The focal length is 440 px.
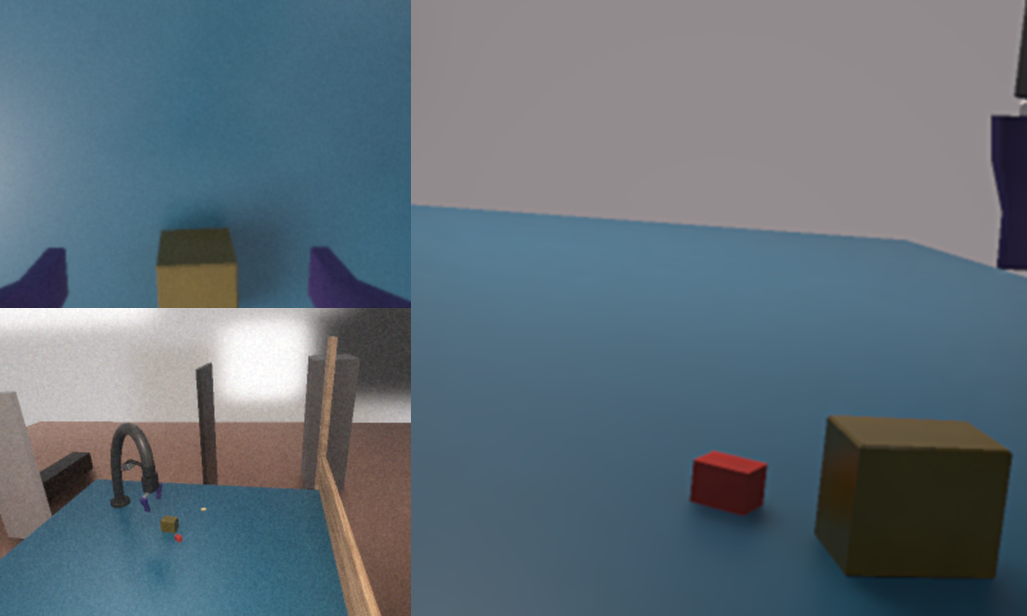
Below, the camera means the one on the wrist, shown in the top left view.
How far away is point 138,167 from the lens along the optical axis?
26.6 cm

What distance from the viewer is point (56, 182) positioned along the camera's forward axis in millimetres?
265

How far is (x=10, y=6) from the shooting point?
9.51 inches

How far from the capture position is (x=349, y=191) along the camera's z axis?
27.6 centimetres

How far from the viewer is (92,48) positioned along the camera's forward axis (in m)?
0.249

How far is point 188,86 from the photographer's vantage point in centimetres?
25.7

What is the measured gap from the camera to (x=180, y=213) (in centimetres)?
27.4

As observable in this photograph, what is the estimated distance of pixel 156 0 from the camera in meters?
0.245
